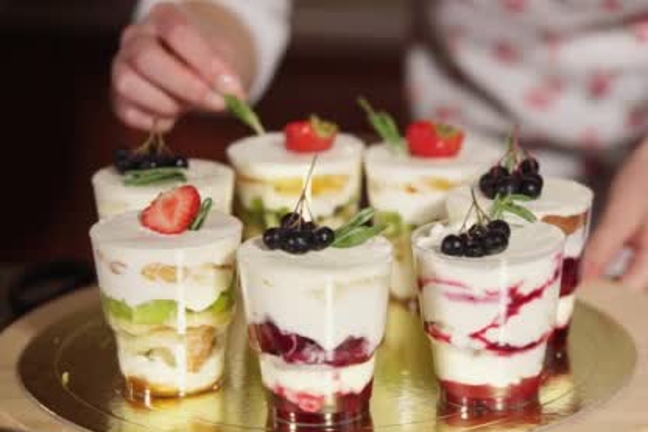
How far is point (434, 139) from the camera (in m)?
1.31
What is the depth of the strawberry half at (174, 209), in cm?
110.4
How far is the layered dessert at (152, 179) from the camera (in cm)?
123.1
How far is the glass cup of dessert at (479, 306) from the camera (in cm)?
111.3
